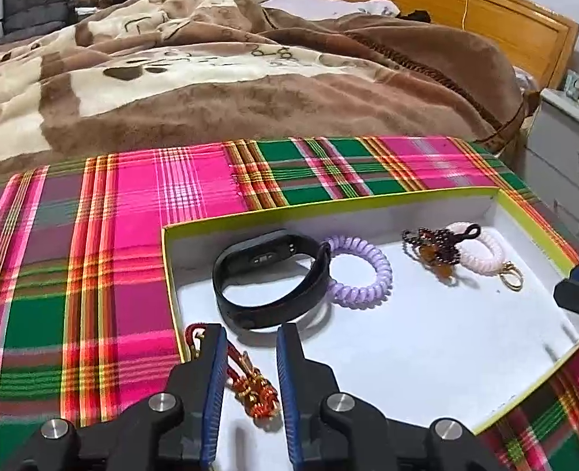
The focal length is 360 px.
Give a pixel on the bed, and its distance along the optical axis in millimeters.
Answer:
(202, 87), 553mm
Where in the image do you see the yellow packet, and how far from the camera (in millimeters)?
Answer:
I don't see any yellow packet in this image.
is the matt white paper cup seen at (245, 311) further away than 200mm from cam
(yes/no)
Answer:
This image doesn't seem to have a matt white paper cup in it.
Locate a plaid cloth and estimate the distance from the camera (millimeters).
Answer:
(40, 301), 164mm
